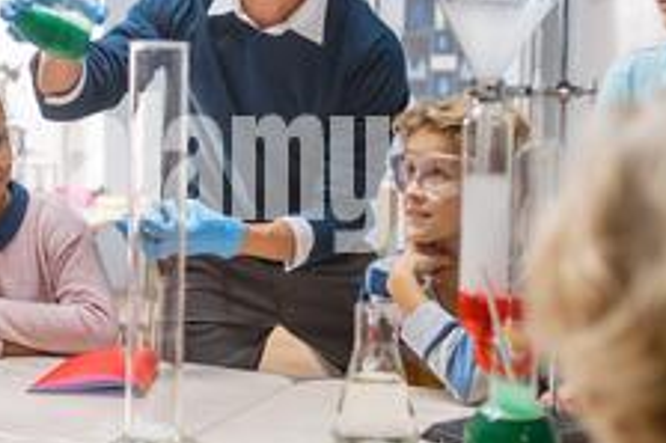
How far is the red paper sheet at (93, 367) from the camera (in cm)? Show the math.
Opposite edges: (42, 374), (158, 373)
Actual size: about 17.5 cm
Size in pixels = sqrt((158 - 42)^2 + (374 - 373)^2) = 116 px
Focal length: about 1270 px
Distance = focal length * actual size / size in pixels = 1270 * 17.5 / 116 = 191.6 cm
